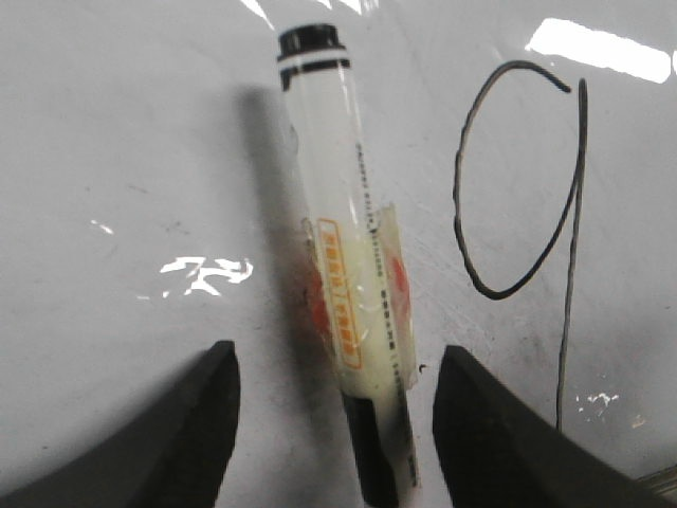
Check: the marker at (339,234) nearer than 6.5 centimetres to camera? No
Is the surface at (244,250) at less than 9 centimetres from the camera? No
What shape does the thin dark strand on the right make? It curves into an open loop with a long, nearly straight tail.
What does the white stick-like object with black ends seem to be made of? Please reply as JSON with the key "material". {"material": "plastic"}
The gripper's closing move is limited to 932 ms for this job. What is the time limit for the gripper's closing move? 932 ms
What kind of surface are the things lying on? A shiny, pale grey surface
